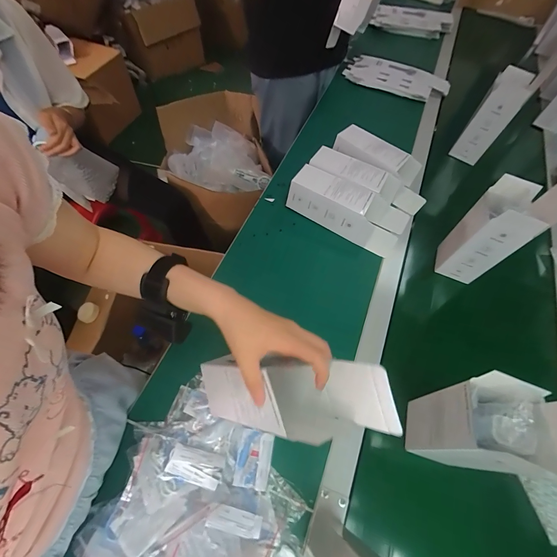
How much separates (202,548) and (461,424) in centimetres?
33.2

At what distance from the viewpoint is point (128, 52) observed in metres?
1.860

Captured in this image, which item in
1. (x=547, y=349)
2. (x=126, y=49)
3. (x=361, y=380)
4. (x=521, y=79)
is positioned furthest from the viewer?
(x=126, y=49)

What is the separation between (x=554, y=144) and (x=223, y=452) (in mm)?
1243

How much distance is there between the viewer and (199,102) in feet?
4.195

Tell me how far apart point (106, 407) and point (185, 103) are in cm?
127.8

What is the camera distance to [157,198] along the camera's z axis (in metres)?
1.028

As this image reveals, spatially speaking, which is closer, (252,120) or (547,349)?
(547,349)

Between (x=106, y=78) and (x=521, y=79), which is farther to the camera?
(x=106, y=78)

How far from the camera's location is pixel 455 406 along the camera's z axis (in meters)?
0.367

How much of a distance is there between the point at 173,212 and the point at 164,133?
0.481 metres

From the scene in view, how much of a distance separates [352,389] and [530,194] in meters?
0.457

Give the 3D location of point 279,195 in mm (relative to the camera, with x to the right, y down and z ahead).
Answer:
(3, -189, 681)

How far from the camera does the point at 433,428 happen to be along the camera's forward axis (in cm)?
40.2

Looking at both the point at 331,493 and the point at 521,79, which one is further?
the point at 521,79

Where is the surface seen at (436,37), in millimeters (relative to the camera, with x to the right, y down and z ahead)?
(611, -934, 1162)

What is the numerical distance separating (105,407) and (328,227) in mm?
503

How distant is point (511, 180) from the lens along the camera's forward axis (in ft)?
1.626

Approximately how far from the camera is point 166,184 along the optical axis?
101.8 centimetres

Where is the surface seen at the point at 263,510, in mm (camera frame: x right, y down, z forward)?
(-20, 304, 393)

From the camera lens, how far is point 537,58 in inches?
48.77

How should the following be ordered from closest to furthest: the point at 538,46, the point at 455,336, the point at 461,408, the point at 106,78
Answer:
the point at 461,408, the point at 455,336, the point at 538,46, the point at 106,78

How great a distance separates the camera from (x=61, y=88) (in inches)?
30.77
